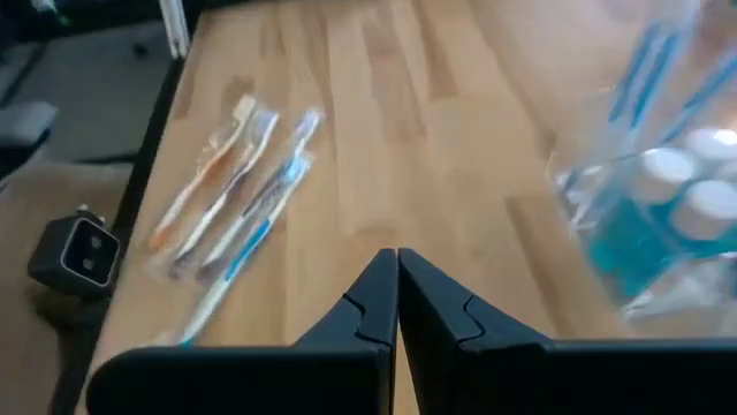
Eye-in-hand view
Let me know the depth of the spot at pixel column 423, row 209.
A: 0.31 m
B: 0.57 m
C: 1.05 m
D: 1.95 m
Answer:
A
Let me know the depth of the spot at pixel column 357, row 68.
A: 0.42 m
B: 0.72 m
C: 0.25 m
Answer:
A
Let me know the depth of the spot at pixel column 165, row 133.
A: 0.20 m
B: 0.40 m
Answer:
B
Let me know the depth of the spot at pixel column 382, row 125.
A: 0.23 m
B: 0.59 m
C: 0.37 m
Answer:
C
Let me know the depth of the spot at pixel column 602, row 34.
A: 0.24 m
B: 0.68 m
C: 1.15 m
D: 0.40 m
Answer:
D
Let me know the depth of the spot at pixel column 124, row 66.
A: 0.49 m
B: 0.28 m
Answer:
A
